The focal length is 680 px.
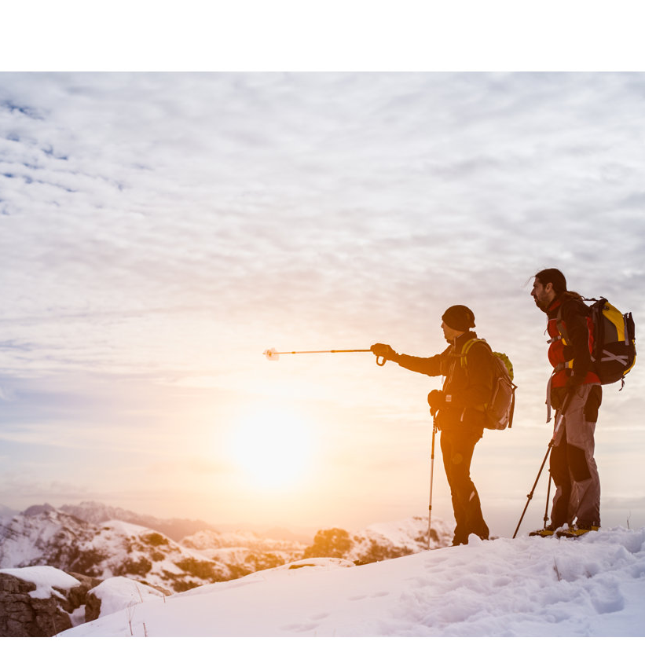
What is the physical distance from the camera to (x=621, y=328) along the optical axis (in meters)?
6.22

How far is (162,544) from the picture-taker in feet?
110

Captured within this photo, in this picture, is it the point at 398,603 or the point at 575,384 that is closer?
the point at 398,603

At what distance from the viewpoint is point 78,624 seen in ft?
27.8

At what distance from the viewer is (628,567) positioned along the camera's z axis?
5.22 meters

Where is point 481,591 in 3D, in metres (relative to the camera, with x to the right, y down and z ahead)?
(1.22, 2.05, 5.14)

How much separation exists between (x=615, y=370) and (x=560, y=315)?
682mm

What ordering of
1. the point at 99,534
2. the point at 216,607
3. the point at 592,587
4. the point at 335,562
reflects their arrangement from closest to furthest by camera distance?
the point at 592,587 < the point at 216,607 < the point at 335,562 < the point at 99,534

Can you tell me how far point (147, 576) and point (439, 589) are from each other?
27447 millimetres

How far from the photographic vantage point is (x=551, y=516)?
6.47m

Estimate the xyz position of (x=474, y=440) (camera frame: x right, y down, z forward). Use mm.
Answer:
(1459, 1130, 6510)

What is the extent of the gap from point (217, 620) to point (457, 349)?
3.32 m

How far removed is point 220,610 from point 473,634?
2418 millimetres

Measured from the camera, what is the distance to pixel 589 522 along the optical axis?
618 centimetres

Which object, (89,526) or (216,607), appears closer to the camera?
(216,607)

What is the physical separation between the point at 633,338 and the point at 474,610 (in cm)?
294

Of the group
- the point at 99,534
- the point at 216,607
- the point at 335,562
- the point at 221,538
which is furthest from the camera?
the point at 221,538

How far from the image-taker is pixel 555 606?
4780mm

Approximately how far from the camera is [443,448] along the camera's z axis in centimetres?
660

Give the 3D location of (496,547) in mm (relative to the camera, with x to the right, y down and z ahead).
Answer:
(1550, 2004, 6002)

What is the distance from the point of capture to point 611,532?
6.12m

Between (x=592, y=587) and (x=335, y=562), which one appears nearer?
(x=592, y=587)

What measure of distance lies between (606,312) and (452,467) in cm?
201
